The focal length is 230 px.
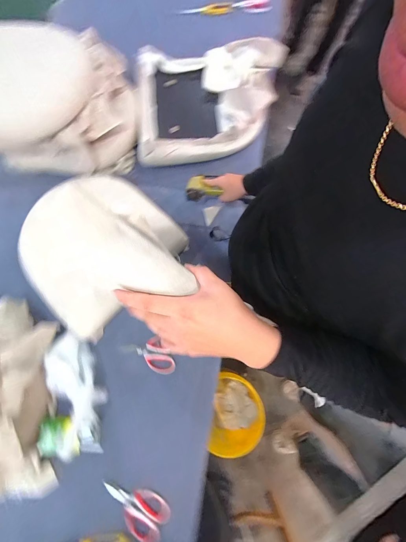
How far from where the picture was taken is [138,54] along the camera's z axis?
84.7 cm

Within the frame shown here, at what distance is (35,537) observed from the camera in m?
0.620

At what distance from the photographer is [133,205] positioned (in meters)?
0.806

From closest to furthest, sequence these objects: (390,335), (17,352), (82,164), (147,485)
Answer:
1. (390,335)
2. (17,352)
3. (147,485)
4. (82,164)

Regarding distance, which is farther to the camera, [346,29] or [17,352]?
[346,29]

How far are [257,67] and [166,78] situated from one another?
1.100 feet

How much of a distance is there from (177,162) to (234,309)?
70.9 centimetres

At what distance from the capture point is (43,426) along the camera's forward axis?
0.654 m

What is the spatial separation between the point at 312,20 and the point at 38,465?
2662 mm

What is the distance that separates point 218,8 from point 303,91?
1040mm

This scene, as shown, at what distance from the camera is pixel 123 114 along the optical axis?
0.785 m

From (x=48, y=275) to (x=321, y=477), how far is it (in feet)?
3.868

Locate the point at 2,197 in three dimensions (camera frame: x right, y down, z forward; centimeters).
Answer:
(-75.4, -27.8, 86.3)

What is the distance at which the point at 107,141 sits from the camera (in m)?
0.786

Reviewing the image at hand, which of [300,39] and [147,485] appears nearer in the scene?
[147,485]

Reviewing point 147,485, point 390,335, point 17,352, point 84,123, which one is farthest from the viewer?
point 84,123

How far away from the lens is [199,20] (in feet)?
3.441

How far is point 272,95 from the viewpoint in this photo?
2.582 feet

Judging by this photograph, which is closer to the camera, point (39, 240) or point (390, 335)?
point (390, 335)

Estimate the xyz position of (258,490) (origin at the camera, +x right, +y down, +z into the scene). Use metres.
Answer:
(0.289, 1.146, 1.197)

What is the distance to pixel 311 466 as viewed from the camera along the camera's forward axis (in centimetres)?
91.9

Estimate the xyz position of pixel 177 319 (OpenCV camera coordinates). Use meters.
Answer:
(-0.031, 0.058, 0.278)

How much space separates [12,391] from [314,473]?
41.23 inches
